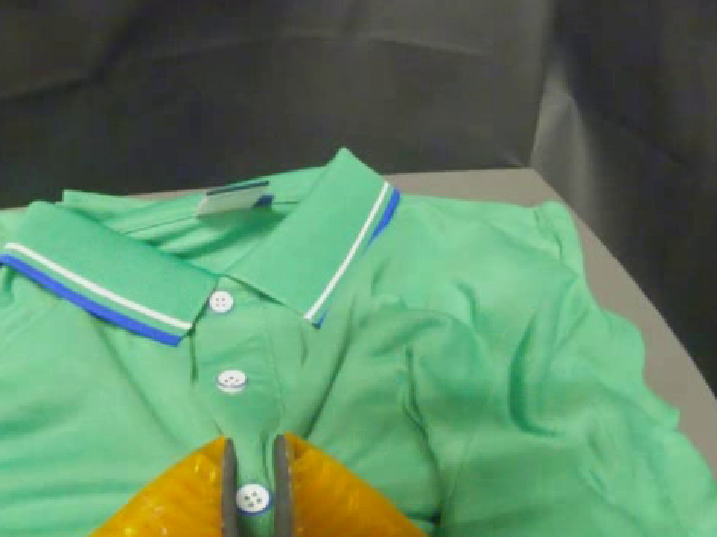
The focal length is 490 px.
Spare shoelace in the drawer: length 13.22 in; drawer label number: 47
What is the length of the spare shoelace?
13.22 in
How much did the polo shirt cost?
The photo can't tell me what the shirt cost.
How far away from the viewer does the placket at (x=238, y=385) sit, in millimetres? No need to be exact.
155
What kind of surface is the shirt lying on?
A flat grey tabletop
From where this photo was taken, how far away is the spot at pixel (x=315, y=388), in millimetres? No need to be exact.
156
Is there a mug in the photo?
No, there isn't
